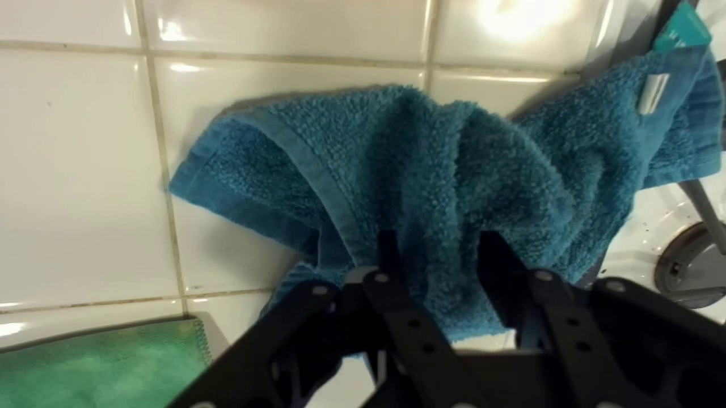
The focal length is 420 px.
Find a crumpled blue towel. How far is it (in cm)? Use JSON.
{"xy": [499, 164], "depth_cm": 15.9}
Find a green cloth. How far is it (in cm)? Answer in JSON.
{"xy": [108, 369], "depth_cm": 19.4}
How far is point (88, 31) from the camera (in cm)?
14.5
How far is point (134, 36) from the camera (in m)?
0.150
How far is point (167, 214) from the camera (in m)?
0.179
